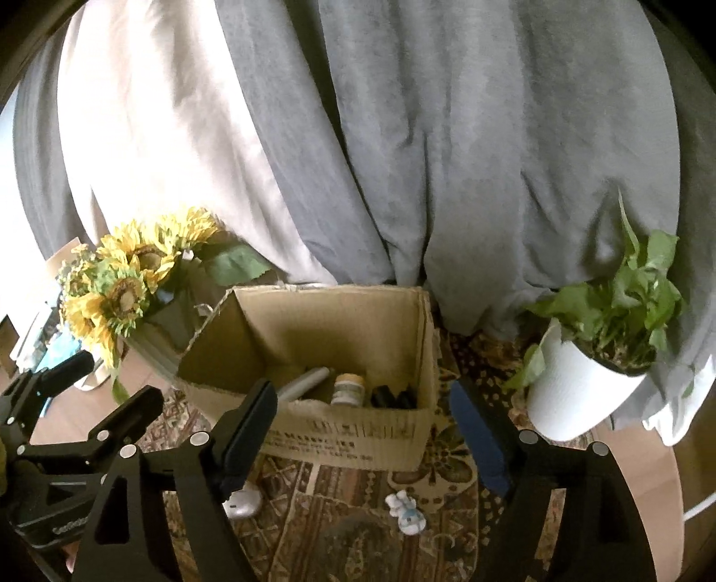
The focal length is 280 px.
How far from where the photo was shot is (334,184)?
27.5 centimetres

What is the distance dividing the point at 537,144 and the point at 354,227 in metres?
0.256

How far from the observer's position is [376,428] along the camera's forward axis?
192mm

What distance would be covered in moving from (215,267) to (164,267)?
0.092m

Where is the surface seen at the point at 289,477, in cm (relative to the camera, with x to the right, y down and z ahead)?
(-8.4, 19.9, 27.1)

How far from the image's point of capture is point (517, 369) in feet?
1.168

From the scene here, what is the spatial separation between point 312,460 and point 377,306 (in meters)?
0.191

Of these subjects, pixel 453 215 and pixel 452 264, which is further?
pixel 452 264

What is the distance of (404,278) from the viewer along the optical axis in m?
0.372

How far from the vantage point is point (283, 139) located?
0.827 ft

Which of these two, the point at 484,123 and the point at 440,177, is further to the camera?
the point at 440,177

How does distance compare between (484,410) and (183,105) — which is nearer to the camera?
(484,410)

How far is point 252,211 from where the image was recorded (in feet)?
1.158

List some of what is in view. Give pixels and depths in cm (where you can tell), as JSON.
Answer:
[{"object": "silver tube", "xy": [304, 383], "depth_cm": 34.0}, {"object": "green plant", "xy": [591, 381], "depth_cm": 18.3}, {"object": "open cardboard box", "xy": [349, 434], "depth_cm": 20.6}, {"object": "sunflower bouquet", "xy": [121, 278]}, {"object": "small jar", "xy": [348, 388], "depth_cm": 32.6}]

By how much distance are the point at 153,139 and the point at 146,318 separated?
270 millimetres

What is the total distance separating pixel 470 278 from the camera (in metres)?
0.305

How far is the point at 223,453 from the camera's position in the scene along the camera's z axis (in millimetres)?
66

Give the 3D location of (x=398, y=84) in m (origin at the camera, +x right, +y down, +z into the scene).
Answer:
(0.038, -0.227, 0.213)
